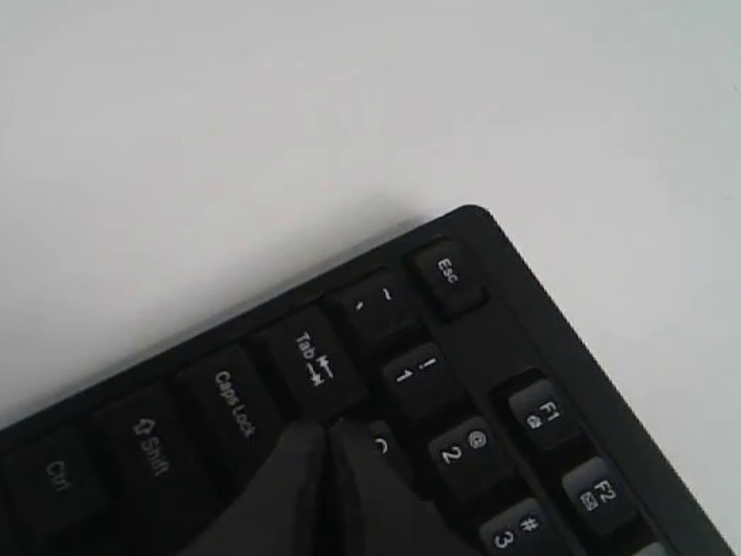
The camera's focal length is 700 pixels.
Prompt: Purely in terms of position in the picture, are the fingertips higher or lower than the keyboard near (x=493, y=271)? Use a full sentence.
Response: The fingertips are lower in the picture.

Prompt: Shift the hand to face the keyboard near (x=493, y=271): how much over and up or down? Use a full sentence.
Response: Aligning the claw with the keyboard in the tool frame takes 4.1 centimetres right and 2.5 centimetres up.

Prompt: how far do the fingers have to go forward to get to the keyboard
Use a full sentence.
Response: Measured along the approach axis, the fingertips are short of the keyboard by 5.6 centimetres.

